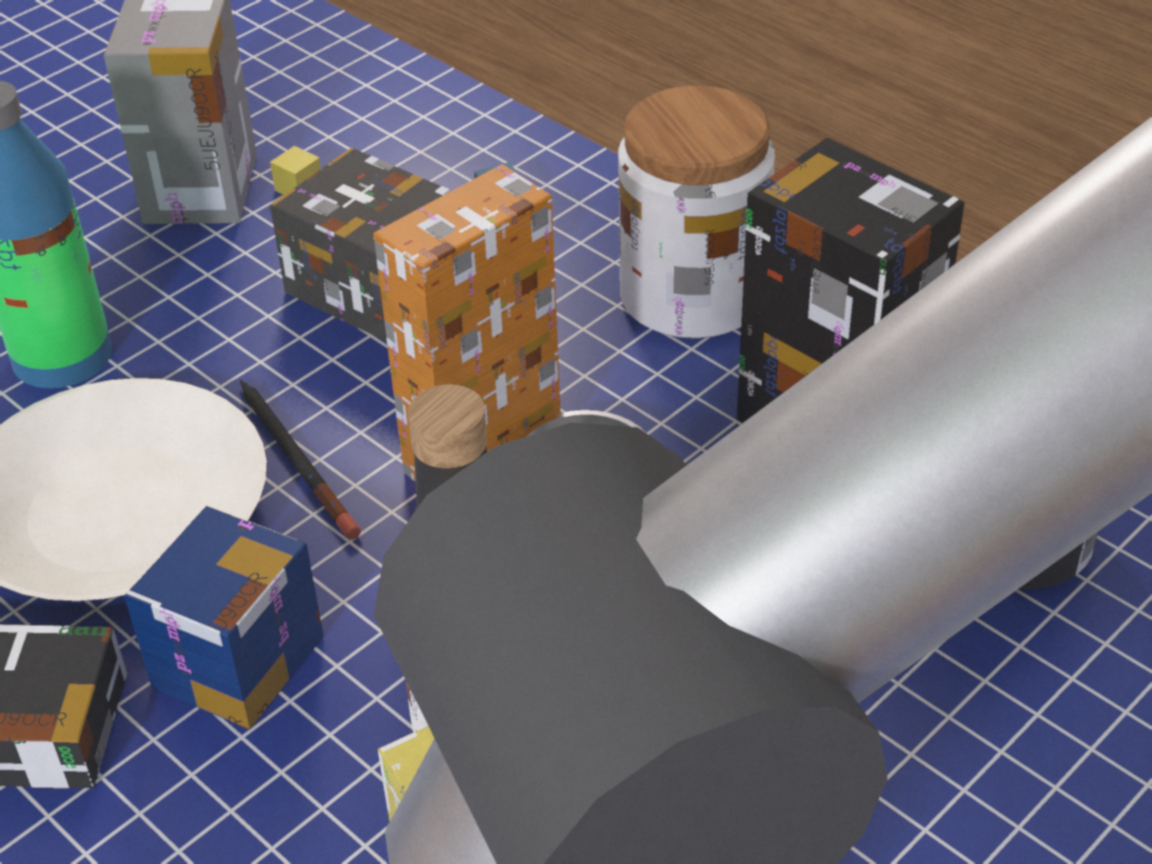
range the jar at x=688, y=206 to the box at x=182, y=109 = 33.4 cm
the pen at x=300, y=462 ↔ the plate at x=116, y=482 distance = 10.3 cm
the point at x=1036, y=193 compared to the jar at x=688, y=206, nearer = the jar at x=688, y=206
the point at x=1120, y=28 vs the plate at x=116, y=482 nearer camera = the plate at x=116, y=482
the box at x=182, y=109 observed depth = 113.2 cm
